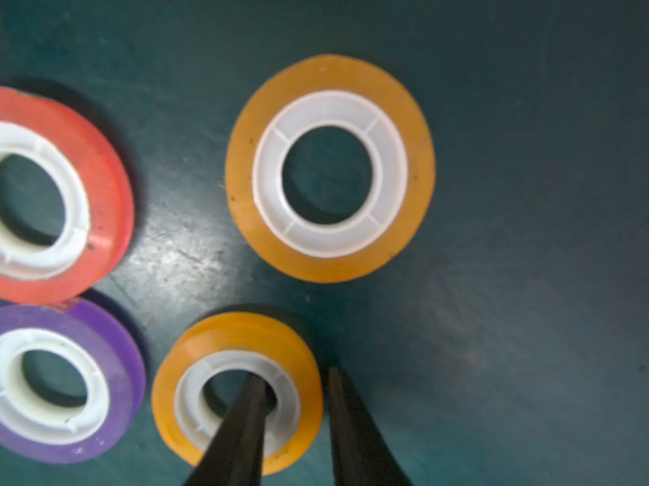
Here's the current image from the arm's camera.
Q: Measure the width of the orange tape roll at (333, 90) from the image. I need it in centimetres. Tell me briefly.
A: In reality, the orange tape roll at (333, 90) is 5.7 cm wide.
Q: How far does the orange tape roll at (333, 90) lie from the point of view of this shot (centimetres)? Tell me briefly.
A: Along the camera's viewing axis, the orange tape roll at (333, 90) is 7.4 cm out.
